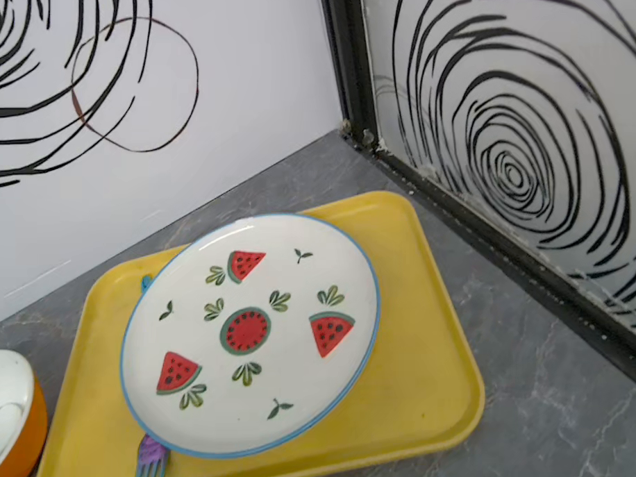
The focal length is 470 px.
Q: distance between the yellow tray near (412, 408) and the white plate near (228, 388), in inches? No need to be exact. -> Best guess: 5 inches.
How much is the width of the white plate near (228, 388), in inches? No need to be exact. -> Around 8 inches, I'd say.
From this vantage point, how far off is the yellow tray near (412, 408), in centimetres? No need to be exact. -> That's 30 centimetres.
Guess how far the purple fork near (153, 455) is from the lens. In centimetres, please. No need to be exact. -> Estimated at 32 centimetres.
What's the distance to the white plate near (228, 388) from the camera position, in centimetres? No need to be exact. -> About 33 centimetres.
